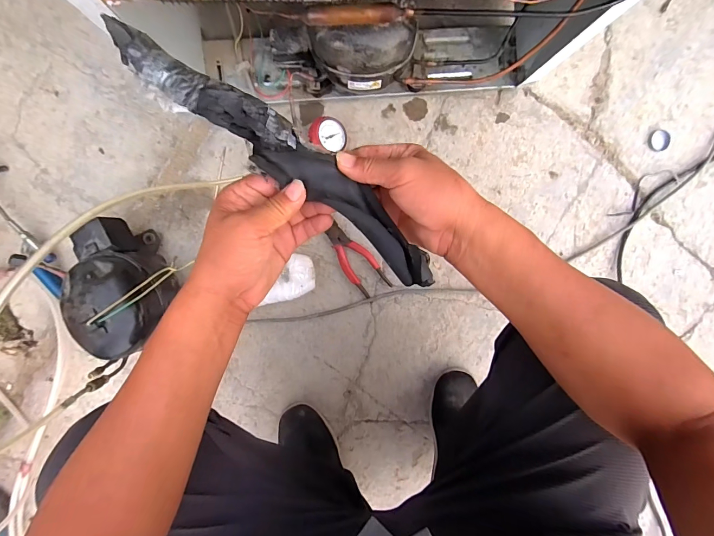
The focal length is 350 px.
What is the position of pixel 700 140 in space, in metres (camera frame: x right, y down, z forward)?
(0.670, -0.249, 0.657)

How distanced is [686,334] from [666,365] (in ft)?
2.05

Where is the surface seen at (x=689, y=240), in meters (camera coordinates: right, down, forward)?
(0.667, -0.056, 0.678)

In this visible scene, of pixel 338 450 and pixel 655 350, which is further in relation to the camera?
pixel 338 450

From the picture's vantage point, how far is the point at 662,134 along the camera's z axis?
65.7cm

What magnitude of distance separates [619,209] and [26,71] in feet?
3.60

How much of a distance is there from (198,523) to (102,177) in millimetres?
568

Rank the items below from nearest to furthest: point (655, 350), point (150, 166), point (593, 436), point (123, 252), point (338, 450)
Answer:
1. point (655, 350)
2. point (593, 436)
3. point (123, 252)
4. point (150, 166)
5. point (338, 450)

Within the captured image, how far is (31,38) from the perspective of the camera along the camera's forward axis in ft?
1.99

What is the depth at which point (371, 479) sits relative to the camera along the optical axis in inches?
27.49

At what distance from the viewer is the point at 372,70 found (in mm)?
472

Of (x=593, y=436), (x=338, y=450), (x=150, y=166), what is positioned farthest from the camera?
(x=338, y=450)

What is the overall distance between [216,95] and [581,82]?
0.69 metres

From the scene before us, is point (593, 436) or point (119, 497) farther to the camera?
point (593, 436)

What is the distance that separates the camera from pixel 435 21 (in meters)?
0.62

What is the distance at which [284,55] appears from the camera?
20.22 inches

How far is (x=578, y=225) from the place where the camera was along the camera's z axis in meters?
0.67

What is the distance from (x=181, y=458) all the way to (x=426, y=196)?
299 millimetres

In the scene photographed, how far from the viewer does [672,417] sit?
24.9 cm

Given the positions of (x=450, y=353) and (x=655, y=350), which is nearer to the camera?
(x=655, y=350)

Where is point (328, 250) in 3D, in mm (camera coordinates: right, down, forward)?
(-52, -32, 649)

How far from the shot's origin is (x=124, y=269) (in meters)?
0.51

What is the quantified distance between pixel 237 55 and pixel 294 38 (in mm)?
125
